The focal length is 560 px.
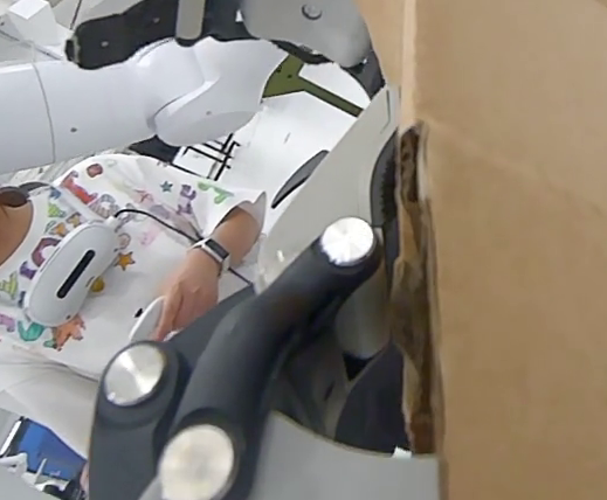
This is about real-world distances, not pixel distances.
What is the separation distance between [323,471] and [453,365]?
19 mm

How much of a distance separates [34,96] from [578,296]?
50.5 cm

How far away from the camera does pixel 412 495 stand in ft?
0.21

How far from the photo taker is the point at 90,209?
93.1cm

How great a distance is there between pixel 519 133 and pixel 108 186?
3.053 feet

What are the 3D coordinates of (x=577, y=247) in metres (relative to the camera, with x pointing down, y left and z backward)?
(0.001, -0.033, -0.067)

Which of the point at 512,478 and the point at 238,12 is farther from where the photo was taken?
the point at 238,12

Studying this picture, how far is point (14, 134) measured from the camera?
48.9cm

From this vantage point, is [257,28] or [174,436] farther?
[257,28]

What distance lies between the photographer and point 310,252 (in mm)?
88

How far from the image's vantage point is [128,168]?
37.40 inches

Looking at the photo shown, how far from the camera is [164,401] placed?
7.7cm

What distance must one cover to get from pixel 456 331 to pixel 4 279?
950 millimetres

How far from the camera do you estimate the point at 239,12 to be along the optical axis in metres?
0.22

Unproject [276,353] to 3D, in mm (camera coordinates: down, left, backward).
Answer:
(13, 3, -80)

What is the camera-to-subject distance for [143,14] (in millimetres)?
198

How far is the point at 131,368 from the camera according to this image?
0.08m

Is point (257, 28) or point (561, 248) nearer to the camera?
point (561, 248)

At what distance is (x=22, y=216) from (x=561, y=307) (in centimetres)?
96.6

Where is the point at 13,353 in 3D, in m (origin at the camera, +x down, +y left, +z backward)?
(0.129, 0.382, -0.904)

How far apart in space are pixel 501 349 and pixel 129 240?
0.91 metres
